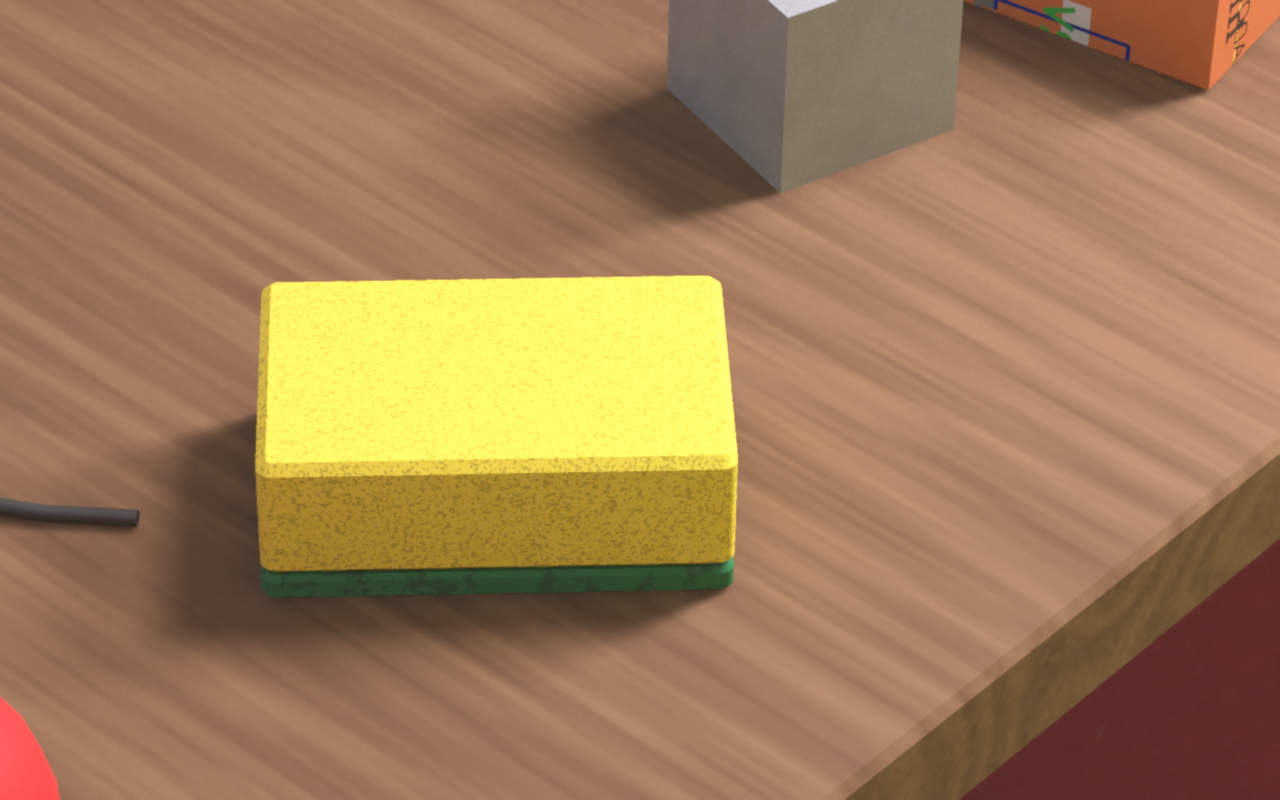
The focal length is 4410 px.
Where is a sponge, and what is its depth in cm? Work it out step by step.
Location: (494, 437)
Edge pixels: (256, 440), (734, 432)
Size in the image = √((734 − 256)² + (440 − 432)²) = 478 px
Real size ≈ 9.2 cm
Distance = focal length × real size ÷ size in the image = 4410 × 9.2 ÷ 478 = 84.9 cm
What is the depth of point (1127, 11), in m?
1.00
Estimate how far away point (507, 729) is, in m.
0.83
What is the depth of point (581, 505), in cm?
84.9
